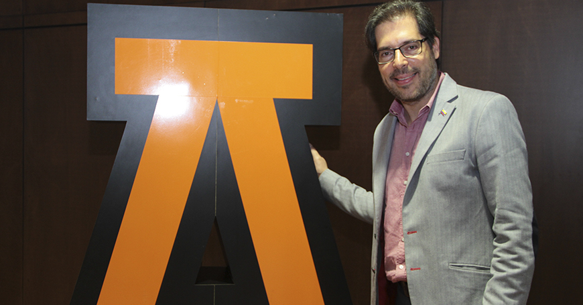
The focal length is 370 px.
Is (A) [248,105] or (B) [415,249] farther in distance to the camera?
(A) [248,105]

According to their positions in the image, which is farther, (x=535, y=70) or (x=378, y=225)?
(x=535, y=70)

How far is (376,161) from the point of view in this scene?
140 centimetres

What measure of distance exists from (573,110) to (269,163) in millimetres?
1779

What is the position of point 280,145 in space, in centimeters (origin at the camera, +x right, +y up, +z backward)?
(-5, 3, -154)

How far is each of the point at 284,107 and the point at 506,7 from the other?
5.14 ft

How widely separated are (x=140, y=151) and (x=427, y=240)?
1126 millimetres

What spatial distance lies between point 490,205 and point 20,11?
3.18 meters

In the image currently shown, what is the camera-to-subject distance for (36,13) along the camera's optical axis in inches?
104

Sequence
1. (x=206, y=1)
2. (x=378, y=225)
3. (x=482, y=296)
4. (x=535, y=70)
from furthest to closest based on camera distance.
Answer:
(x=206, y=1)
(x=535, y=70)
(x=378, y=225)
(x=482, y=296)

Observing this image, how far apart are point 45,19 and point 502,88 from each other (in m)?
3.03

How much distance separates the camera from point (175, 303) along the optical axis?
149 centimetres

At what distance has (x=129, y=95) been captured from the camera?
151 cm

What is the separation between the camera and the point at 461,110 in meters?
1.14

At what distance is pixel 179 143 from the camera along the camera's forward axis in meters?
1.52

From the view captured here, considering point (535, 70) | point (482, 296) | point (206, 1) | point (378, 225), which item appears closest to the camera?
point (482, 296)

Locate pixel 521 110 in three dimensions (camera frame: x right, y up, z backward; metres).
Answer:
(1.33, 0.24, -2.15)

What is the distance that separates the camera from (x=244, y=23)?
5.05 feet

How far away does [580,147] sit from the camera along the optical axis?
209 centimetres

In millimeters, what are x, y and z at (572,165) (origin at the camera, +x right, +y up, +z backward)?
(1592, -72, -2109)

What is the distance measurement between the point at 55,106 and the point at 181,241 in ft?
5.85

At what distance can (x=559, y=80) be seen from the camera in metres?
2.10

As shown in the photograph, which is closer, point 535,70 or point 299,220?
point 299,220
